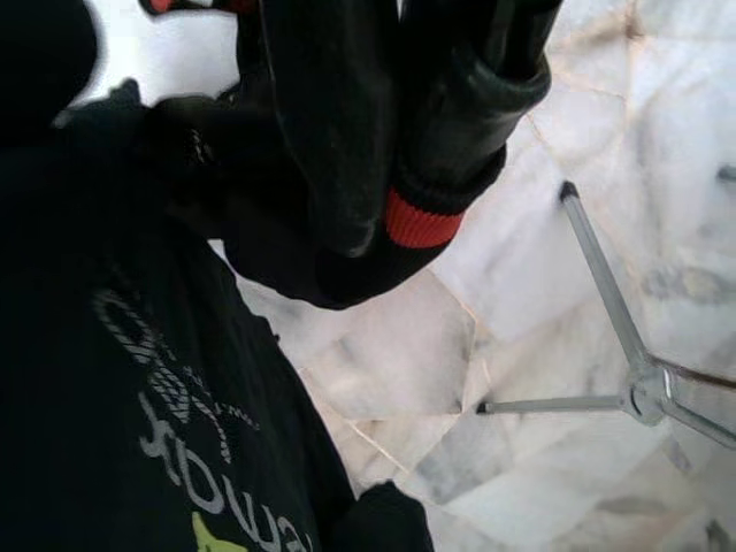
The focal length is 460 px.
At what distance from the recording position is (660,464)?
1170 millimetres

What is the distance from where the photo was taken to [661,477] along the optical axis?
3.907 ft

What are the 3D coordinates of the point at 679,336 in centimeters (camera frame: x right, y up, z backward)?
(69.3, -12.3, -103.3)

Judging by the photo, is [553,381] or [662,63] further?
[553,381]

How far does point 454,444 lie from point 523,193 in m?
0.525

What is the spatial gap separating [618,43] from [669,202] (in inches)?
12.96

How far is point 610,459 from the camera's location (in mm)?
1111

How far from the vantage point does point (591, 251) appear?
0.747 meters

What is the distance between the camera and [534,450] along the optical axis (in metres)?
1.030

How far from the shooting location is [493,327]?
2.910 ft

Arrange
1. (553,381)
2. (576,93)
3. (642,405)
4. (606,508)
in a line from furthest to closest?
(606,508)
(553,381)
(576,93)
(642,405)

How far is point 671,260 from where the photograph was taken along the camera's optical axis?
37.60 inches

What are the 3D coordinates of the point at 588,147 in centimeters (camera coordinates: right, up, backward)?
(38.6, 23.7, -81.8)

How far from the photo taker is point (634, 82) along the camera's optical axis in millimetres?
804

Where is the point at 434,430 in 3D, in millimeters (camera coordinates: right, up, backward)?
(130, -302, -935)

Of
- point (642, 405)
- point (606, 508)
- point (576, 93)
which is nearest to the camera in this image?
point (642, 405)

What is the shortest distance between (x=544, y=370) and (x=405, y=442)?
0.323 meters

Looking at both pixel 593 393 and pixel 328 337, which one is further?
pixel 593 393

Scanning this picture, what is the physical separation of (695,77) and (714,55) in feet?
0.159

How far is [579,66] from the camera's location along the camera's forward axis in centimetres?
76.5

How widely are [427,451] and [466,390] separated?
155 mm

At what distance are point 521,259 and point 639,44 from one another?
410 millimetres

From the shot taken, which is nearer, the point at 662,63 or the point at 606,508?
the point at 662,63
